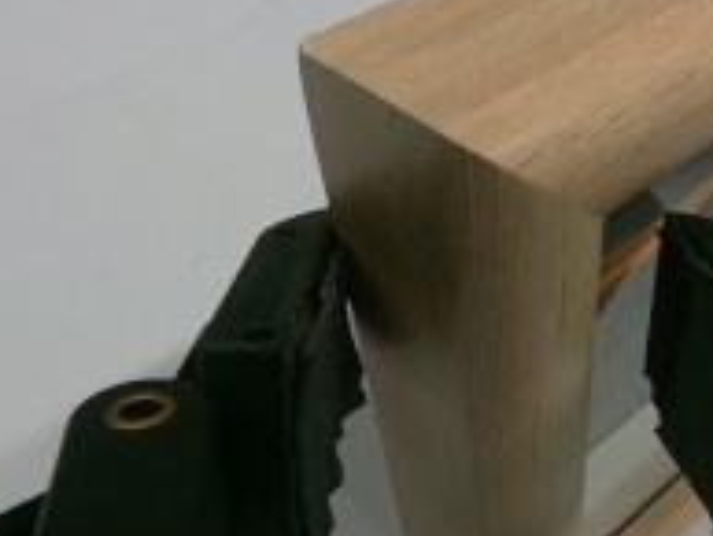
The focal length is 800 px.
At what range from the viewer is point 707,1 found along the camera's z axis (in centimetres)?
7.7

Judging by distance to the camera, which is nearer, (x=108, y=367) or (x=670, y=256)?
(x=670, y=256)

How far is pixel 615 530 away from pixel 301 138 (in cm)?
14.4

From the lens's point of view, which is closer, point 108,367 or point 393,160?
point 393,160

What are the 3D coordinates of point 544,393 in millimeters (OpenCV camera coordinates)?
(20, 13, 84)

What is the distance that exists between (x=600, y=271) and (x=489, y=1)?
0.098ft

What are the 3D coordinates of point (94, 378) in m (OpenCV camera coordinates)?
(-0.060, 0.026, 0.192)

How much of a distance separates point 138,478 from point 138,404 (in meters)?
0.01

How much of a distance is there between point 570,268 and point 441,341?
18 millimetres

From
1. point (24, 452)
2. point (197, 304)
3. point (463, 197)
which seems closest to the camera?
point (463, 197)

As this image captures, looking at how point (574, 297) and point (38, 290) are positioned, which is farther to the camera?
point (38, 290)

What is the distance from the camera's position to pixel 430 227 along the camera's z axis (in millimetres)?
76

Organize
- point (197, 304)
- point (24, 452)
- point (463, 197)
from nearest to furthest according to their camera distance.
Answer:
point (463, 197) → point (24, 452) → point (197, 304)

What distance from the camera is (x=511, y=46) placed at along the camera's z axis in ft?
0.25

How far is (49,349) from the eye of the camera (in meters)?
0.20

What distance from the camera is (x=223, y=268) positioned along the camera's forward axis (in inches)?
8.27

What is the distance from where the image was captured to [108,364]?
0.639ft

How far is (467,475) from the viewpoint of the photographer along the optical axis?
9.8cm

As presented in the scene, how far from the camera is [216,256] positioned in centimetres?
21.2

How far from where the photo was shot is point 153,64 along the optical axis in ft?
0.84

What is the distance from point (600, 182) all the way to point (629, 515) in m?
0.09

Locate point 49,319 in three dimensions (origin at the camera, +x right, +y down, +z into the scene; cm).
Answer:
(-7.4, 1.2, 20.2)

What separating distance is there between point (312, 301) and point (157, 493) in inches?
1.15
